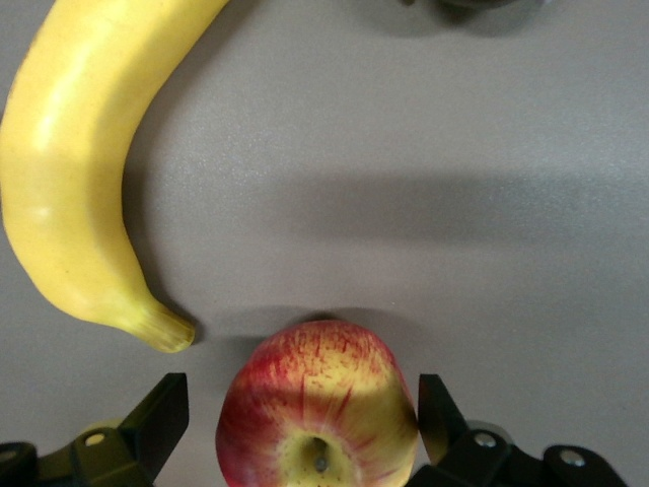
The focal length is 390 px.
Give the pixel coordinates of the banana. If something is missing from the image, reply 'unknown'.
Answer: (82, 172)
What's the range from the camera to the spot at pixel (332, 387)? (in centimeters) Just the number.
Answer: 12.5
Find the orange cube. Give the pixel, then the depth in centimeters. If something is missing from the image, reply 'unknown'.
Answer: unknown
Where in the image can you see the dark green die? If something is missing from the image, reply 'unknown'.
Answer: unknown
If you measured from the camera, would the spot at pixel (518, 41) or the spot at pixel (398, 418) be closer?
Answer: spot at pixel (398, 418)
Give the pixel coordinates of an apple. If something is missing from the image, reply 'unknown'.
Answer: (316, 407)
